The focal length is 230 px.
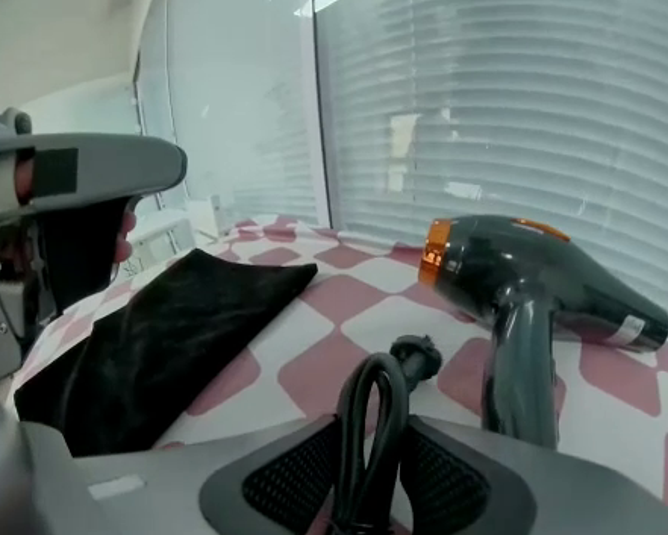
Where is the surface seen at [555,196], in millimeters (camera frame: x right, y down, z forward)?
(242, -93, 188)

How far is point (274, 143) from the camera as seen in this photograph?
0.494m

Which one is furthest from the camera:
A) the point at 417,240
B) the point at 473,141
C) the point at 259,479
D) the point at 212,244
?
the point at 212,244

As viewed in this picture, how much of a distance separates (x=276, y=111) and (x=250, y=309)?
0.437m

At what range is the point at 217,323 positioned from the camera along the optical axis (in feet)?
0.668

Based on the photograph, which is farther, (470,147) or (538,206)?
(470,147)

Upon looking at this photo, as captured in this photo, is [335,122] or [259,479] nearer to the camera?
[259,479]

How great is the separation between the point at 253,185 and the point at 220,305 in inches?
19.03

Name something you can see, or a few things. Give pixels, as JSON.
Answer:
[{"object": "plug", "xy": [415, 356]}]

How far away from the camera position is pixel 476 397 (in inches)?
4.25

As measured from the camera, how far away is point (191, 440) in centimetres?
11.0

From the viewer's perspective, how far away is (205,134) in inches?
29.71

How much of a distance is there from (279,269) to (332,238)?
0.122 metres

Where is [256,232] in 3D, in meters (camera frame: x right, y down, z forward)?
(-0.166, -0.077, 0.500)

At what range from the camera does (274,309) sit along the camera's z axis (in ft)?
0.736

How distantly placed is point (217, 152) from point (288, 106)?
433 mm

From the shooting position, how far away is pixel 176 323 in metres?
0.211

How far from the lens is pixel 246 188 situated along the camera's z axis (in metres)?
0.668
